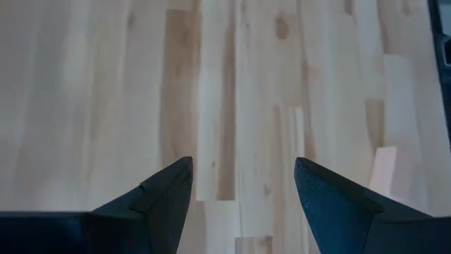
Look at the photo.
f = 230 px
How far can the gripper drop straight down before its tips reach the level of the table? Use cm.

14.9 cm

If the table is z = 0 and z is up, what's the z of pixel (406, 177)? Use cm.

2.8 cm

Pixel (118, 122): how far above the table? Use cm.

0.0 cm

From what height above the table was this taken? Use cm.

25.6 cm

